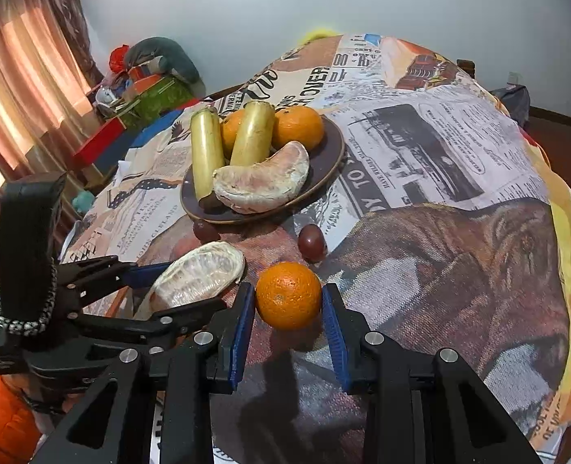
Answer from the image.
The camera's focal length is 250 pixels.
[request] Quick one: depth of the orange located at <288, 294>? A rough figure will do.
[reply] 11 centimetres
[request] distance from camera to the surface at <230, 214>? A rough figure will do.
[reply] 24 centimetres
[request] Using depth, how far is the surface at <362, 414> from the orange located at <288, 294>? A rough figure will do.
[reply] 8 centimetres
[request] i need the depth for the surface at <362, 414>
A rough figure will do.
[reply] 10 centimetres
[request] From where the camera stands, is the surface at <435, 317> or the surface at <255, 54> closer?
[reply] the surface at <435, 317>
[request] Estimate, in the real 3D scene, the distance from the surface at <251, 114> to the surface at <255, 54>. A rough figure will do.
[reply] 151 centimetres
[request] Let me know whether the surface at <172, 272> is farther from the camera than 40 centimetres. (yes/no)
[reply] no
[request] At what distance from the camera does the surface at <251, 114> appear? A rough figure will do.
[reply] 23 centimetres
